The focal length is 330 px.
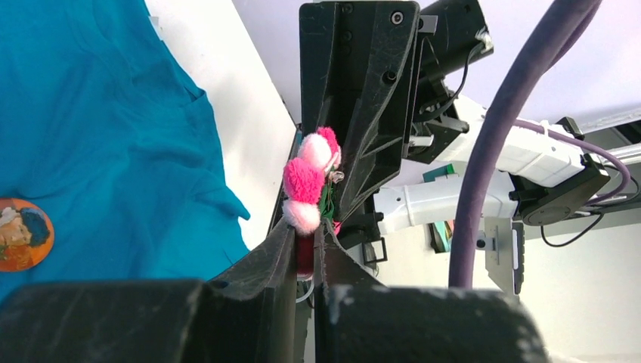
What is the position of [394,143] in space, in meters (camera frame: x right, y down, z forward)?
(0.049, -0.027, 0.208)

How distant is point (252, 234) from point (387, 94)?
31.6cm

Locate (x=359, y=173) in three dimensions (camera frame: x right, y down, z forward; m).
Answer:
(0.023, -0.007, 0.181)

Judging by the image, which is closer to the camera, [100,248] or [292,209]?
[292,209]

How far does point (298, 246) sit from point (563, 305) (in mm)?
2601

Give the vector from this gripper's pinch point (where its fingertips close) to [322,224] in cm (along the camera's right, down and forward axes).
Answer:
(0.7, -0.2, -2.2)

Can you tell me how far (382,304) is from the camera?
0.032 meters

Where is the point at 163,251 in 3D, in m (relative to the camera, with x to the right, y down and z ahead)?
(-0.138, 0.059, 0.290)

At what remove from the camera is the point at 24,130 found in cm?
20.6

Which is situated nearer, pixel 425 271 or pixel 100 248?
pixel 100 248

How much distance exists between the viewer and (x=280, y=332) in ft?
0.240

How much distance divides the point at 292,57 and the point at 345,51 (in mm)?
498

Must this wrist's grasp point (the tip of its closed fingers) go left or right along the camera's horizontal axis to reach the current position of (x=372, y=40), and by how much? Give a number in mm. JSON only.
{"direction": "right", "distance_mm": 34}

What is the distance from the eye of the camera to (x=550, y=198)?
1.334 feet

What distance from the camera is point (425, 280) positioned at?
256.9cm

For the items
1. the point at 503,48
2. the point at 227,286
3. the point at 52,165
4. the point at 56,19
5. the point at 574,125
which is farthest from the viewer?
the point at 503,48

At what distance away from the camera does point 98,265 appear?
232 mm

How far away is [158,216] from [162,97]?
0.125 meters

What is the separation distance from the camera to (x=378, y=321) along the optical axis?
0.031m

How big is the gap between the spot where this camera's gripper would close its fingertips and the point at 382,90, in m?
0.082

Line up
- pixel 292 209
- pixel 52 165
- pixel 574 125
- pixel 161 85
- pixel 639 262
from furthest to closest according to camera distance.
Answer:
pixel 639 262, pixel 574 125, pixel 161 85, pixel 52 165, pixel 292 209

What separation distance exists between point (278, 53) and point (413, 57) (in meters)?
0.508

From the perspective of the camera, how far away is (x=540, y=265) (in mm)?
2247

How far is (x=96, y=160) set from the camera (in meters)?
0.244

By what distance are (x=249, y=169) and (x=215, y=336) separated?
0.441 m

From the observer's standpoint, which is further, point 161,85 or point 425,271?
point 425,271

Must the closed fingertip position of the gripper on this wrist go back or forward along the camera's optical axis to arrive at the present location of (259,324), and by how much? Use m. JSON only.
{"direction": "back", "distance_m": 0.099}
